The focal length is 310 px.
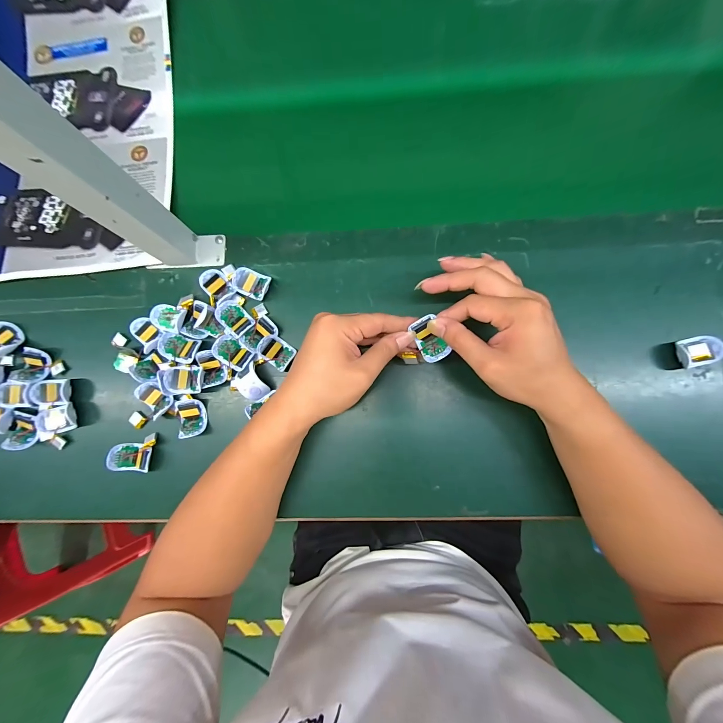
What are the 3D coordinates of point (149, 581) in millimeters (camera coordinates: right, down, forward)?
(-190, 198, 275)

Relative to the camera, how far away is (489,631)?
27.3 cm

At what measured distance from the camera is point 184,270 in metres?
0.375

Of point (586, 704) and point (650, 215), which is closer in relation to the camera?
point (586, 704)

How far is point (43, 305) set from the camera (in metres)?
0.376

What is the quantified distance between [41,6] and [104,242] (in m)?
0.373

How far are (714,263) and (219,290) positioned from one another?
565mm

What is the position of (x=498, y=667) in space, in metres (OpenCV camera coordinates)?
(0.106, 0.237, 0.236)

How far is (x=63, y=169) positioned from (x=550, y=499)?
1.628 ft

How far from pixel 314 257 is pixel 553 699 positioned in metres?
0.435

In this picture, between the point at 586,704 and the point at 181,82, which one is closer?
the point at 586,704

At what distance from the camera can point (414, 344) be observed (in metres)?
0.305

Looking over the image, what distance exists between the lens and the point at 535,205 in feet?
2.603

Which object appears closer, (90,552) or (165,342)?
(165,342)

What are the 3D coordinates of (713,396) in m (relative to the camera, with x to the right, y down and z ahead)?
(0.376, 0.037, 0.327)

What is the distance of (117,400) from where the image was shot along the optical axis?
367 mm

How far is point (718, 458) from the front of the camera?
33.0 centimetres

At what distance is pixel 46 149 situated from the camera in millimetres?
199

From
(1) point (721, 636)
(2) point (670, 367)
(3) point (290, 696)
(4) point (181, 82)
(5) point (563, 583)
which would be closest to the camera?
(3) point (290, 696)

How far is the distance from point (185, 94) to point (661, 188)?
866 mm

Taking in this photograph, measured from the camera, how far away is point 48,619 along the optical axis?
1102mm

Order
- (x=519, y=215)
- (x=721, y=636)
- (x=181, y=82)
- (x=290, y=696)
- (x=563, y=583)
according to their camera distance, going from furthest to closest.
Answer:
(x=563, y=583) → (x=519, y=215) → (x=181, y=82) → (x=721, y=636) → (x=290, y=696)

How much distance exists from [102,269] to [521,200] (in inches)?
36.12
